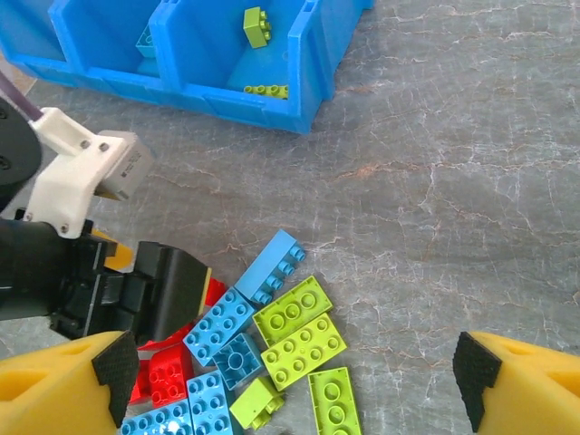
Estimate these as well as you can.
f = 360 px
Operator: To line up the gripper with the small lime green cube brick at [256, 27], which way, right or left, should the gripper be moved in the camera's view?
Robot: left
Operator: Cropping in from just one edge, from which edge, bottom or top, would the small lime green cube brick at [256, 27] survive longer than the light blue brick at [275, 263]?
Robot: bottom
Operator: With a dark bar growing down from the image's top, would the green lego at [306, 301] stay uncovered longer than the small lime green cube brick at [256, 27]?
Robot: yes
